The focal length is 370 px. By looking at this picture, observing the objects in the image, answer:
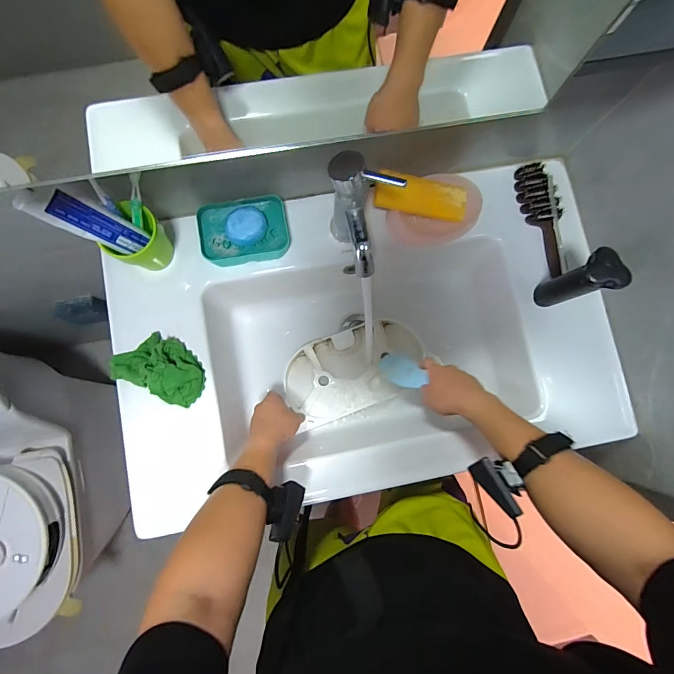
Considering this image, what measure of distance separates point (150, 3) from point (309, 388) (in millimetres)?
590

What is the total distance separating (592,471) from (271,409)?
1.396ft

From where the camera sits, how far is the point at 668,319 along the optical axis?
0.52m

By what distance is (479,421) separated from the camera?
48.1cm

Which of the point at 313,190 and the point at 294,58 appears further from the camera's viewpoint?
the point at 294,58

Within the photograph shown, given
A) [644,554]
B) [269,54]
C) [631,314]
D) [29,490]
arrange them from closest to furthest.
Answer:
1. [644,554]
2. [631,314]
3. [269,54]
4. [29,490]

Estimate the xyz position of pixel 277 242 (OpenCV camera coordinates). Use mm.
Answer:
(-94, -150, 596)

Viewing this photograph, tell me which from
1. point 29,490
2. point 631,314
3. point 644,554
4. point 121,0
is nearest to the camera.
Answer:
point 644,554

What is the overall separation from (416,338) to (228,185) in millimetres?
420

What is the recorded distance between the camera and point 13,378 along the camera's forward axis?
94.4cm

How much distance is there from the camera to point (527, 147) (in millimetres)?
624

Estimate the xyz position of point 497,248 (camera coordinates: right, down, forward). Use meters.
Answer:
(0.267, -0.146, 0.622)

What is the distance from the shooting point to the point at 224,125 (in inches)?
23.18

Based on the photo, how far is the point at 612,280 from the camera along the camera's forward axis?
474 mm

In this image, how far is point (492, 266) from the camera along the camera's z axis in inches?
25.19

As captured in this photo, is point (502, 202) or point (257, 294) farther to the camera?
point (257, 294)

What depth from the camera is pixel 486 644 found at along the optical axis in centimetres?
34.4

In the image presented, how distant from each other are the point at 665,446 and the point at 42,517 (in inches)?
47.62

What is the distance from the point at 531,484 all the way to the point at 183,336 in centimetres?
52.6

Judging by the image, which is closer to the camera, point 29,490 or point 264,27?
point 264,27

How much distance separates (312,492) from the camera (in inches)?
21.96

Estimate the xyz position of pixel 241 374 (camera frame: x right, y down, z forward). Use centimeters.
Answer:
(-17.7, 6.9, 69.2)

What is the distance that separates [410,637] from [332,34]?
88.2cm
